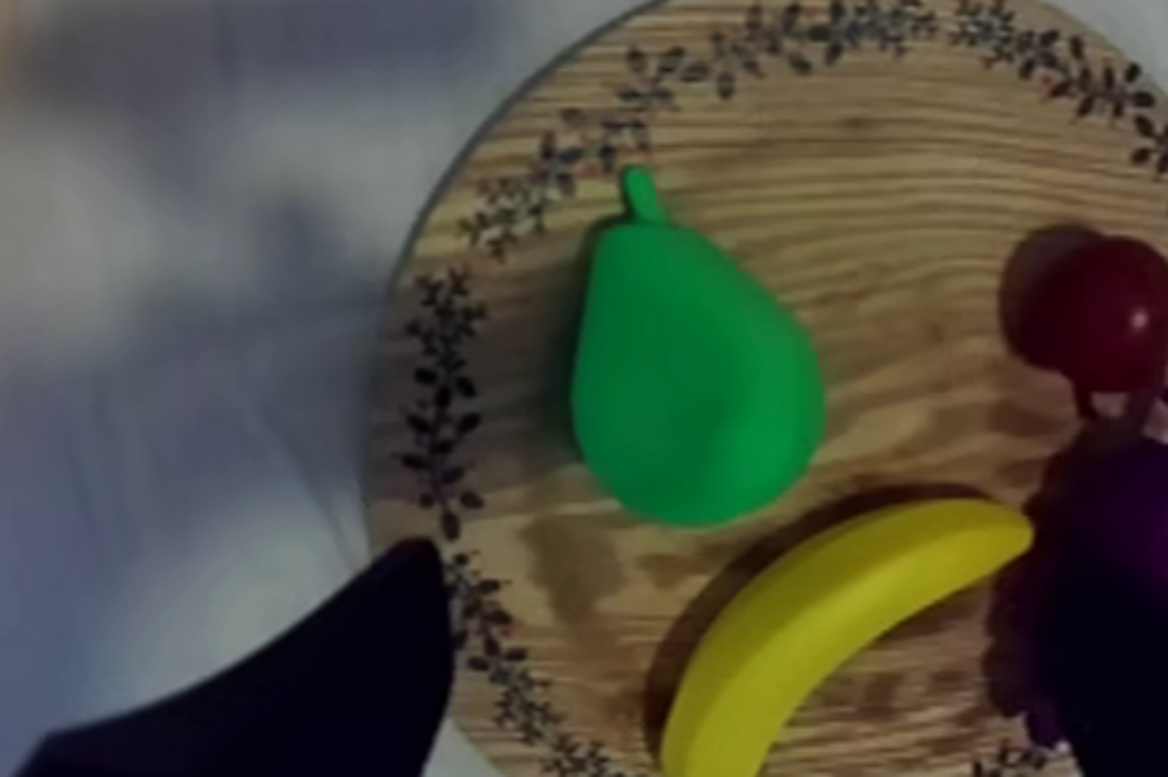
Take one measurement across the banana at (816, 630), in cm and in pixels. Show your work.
Real size ~ 13.6 cm
Edges: (664, 769), (963, 498)
Size in the image = sqrt((963 - 664)**2 + (769 - 498)**2) = 404 px
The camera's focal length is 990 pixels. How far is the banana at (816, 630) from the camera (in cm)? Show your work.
Distance = focal length * real size / size in the image = 990 * 13.6 / 404 = 33.3 cm
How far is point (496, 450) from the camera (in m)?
0.30
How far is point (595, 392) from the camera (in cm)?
27.2
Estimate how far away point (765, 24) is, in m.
0.28
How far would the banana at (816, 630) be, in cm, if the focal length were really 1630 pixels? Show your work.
Distance = focal length * real size / size in the image = 1630 * 13.6 / 404 = 54.9 cm
